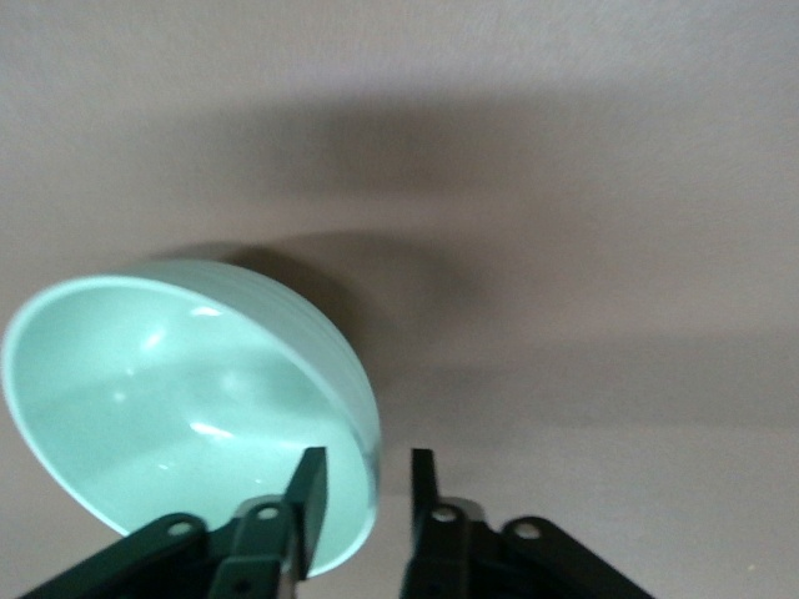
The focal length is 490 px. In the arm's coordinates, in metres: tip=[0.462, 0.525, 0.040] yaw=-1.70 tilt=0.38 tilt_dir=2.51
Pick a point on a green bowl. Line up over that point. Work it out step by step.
Green bowl: pixel (176, 399)
Spot straight below the gripper: (370, 477)
Error right in the image ~ -0.093 m
Error up in the image ~ -0.002 m
Image right, in the arm's axes = (cos(yaw), sin(yaw)) = (cos(-1.70), sin(-1.70)) = (-0.129, -0.992)
Image up, in the arm's axes = (-sin(yaw), cos(yaw)) = (0.992, -0.129)
Move = error right * image right + error up * image up = -0.093 * (-0.129, -0.992) + (-0.002) * (0.992, -0.129) = (0.010, 0.093) m
Goal = tip + move = (0.462, 0.525) + (0.010, 0.093) = (0.472, 0.618) m
Distance to move = sqrt(0.010**2 + 0.093**2) = 0.094 m
Lined up before moving (within 0.02 m)? 0.094 >= 0.02, so no
